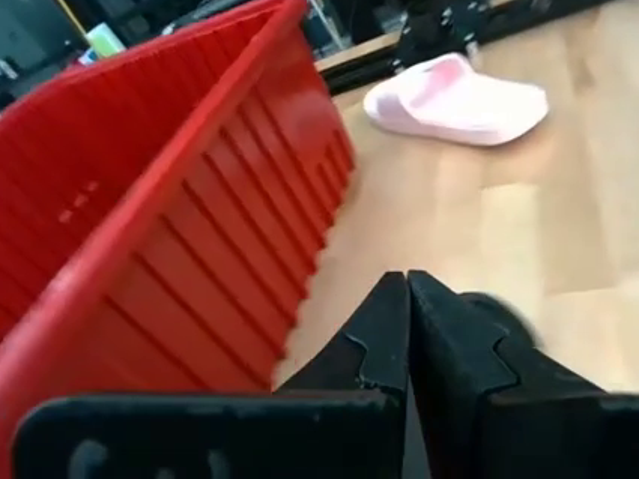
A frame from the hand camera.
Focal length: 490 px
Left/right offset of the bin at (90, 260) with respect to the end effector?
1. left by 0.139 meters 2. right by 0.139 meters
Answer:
1
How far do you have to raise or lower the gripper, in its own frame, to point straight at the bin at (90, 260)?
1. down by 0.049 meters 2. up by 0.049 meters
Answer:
1
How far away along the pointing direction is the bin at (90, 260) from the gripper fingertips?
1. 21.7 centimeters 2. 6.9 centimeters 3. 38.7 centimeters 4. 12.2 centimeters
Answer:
4
